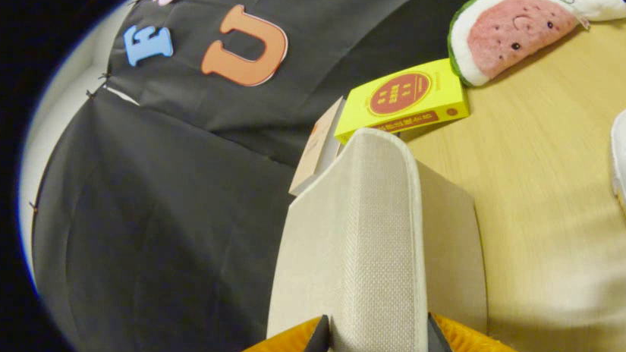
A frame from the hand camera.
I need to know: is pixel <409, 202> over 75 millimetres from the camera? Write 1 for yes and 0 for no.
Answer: 1
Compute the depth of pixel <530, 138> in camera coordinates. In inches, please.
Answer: 8.5 inches
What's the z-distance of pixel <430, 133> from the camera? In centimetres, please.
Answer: 41.5 centimetres
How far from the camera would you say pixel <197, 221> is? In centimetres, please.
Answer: 84.0 centimetres
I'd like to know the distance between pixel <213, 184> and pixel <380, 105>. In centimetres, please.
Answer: 72.3 centimetres
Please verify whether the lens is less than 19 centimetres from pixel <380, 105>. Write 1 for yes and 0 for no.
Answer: 0
